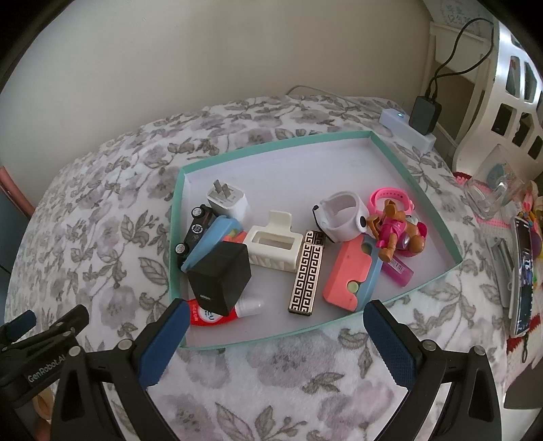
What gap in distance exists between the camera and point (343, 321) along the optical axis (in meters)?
0.173

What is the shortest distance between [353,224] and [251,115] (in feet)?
1.090

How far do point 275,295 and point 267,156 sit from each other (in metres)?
0.189

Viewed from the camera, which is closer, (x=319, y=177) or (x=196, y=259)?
(x=196, y=259)

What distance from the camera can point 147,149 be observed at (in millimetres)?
354

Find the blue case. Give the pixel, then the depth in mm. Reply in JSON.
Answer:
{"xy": [208, 243], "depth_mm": 179}

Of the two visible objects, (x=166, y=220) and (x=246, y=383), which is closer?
(x=246, y=383)

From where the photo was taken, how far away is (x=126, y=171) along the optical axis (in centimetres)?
31.4

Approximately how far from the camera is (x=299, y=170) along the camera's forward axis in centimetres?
26.7

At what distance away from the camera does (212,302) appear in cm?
15.2

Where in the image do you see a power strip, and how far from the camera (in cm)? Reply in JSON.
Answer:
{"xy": [403, 130], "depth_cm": 29.3}

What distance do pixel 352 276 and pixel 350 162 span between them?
179mm

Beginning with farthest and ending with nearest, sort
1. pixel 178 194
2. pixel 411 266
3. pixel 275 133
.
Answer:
pixel 275 133 > pixel 178 194 > pixel 411 266

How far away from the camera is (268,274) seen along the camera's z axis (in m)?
0.201

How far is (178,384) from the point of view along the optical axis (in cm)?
15.1

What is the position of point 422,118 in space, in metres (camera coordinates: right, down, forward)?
(0.252, -0.207, 0.248)

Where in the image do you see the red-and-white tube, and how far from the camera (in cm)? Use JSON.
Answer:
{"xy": [217, 313], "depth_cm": 15.8}

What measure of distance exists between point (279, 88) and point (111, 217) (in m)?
0.470

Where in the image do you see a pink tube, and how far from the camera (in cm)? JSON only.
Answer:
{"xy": [399, 269], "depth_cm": 17.9}

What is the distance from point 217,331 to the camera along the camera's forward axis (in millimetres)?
177

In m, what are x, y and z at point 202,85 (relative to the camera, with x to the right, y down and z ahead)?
(-0.184, -0.390, 0.400)
